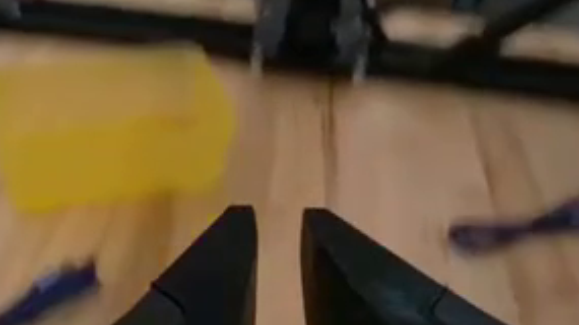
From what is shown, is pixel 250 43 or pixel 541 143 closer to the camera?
pixel 541 143

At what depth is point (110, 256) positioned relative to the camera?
462 mm

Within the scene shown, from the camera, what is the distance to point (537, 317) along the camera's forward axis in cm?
47.2

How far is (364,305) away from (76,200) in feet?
1.49

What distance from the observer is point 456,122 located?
2.178 ft

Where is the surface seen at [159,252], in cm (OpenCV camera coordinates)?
(-9.5, 6.5, 47.2)

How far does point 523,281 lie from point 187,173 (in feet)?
0.86

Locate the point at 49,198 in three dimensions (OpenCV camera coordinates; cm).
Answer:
(-18.3, 2.7, 48.6)

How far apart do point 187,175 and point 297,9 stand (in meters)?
0.25

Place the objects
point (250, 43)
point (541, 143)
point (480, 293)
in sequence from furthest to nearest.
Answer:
point (250, 43)
point (541, 143)
point (480, 293)

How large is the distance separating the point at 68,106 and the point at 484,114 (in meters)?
0.41

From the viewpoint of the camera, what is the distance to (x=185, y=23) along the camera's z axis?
0.74 meters

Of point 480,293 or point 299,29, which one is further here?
point 299,29

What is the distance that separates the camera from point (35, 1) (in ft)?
2.42

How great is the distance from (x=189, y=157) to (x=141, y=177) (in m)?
0.04

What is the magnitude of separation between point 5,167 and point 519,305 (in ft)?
1.24

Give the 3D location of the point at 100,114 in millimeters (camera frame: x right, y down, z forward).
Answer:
(-176, -44, 595)

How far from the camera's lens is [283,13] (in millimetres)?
714

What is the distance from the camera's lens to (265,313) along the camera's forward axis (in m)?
0.44

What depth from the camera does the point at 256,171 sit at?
561 millimetres

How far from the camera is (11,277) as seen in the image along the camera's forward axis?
43.4 cm

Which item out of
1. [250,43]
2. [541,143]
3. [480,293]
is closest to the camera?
[480,293]
